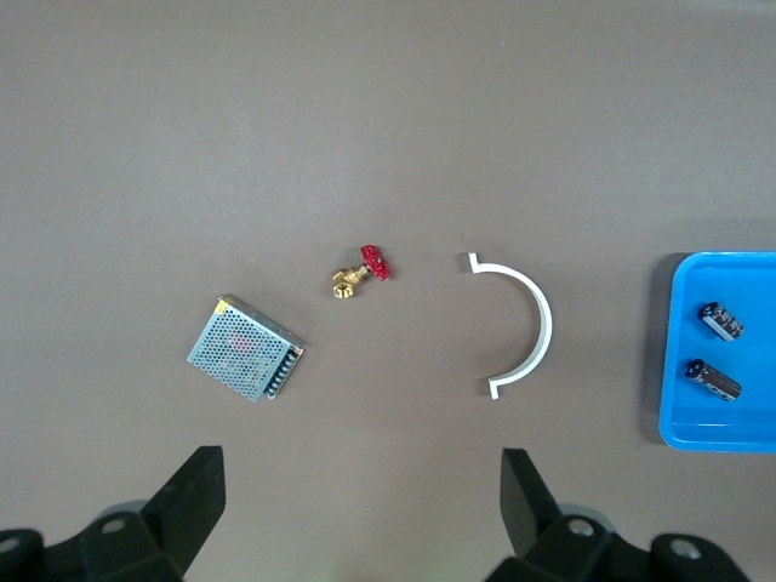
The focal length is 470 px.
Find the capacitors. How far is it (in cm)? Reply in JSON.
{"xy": [722, 320], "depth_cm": 58.9}
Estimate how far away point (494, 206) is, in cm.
61.2
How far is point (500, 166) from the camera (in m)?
0.604
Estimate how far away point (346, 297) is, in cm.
64.1
